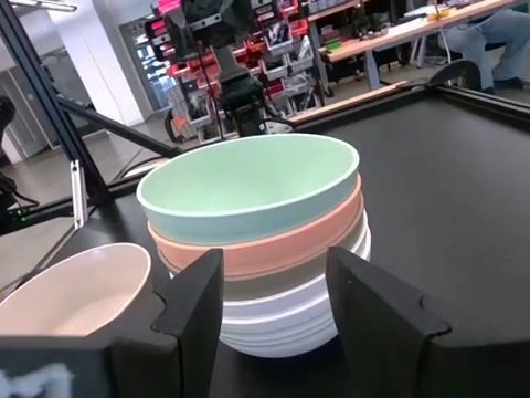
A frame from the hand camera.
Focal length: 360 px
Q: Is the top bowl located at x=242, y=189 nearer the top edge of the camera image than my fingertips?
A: yes
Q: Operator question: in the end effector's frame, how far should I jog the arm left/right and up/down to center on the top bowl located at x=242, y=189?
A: left 0.009 m and down 0.051 m
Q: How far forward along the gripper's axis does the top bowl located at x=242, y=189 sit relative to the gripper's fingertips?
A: 0.216 m
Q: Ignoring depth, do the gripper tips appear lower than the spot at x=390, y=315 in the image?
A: no
